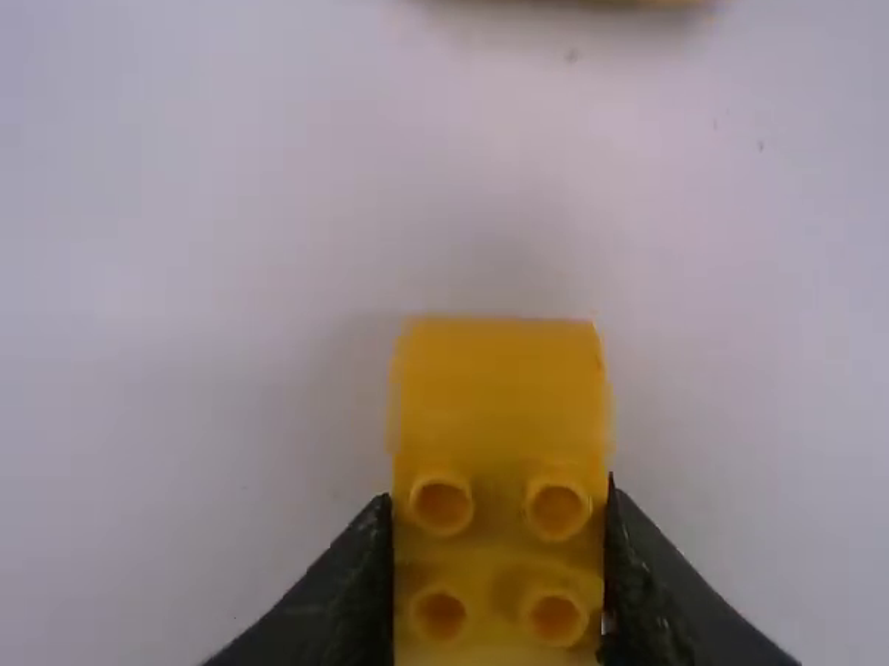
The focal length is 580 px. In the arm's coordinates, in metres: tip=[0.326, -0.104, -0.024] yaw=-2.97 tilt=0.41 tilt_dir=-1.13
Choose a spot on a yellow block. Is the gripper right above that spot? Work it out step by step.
Yellow block: at (501, 534)
Where the gripper would land: (487, 526)
Gap right in the picture ≈ 0.004 m
Gap up in the picture ≈ 0.004 m
Picture right, in the arm's axes = (cos(yaw), sin(yaw)) = (cos(-2.97), sin(-2.97)) = (-0.985, -0.171)
Picture up, in the arm's axes = (-sin(yaw), cos(yaw)) = (0.171, -0.985)
Move = gap right · picture right + gap up · picture up = 0.004 · (-0.985, -0.171) + 0.004 · (0.171, -0.985) = (-0.003, -0.005) m
Target = tip + move = (0.326, -0.104) + (-0.003, -0.005) = (0.323, -0.109) m
Distance to move = √((-0.003)² + (-0.005)²) = 0.006 m
Lined up (within 0.02 m)? 0.006 < 0.02, so yes
